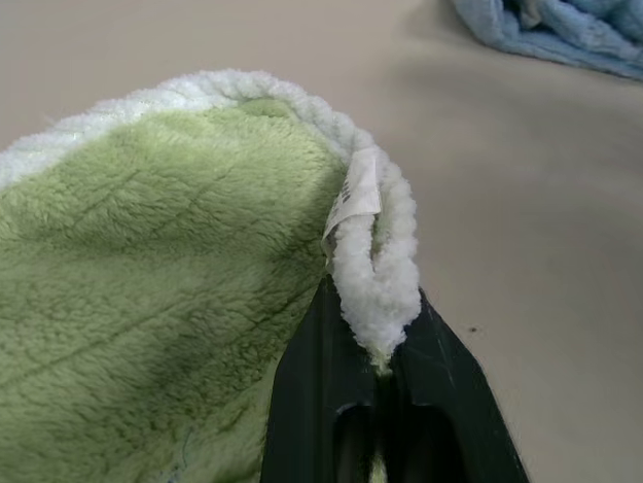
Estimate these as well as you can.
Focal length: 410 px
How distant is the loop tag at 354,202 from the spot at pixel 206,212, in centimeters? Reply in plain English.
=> Straight-line distance, the spot at pixel 206,212 to the loop tag at 354,202: 4.2 centimeters.
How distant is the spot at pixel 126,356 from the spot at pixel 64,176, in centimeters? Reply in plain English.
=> Straight-line distance, the spot at pixel 64,176 to the spot at pixel 126,356: 4.9 centimeters.
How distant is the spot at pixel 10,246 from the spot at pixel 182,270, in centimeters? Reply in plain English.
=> Straight-line distance, the spot at pixel 182,270 to the spot at pixel 10,246: 4.2 centimeters.
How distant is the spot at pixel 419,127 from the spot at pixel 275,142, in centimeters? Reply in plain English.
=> Straight-line distance, the spot at pixel 275,142 to the spot at pixel 419,127: 14.0 centimeters.
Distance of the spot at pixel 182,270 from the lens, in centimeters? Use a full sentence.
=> The depth of the spot at pixel 182,270 is 10.0 centimeters.
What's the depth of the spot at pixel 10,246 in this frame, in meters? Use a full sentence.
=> The spot at pixel 10,246 is at a depth of 0.098 meters.
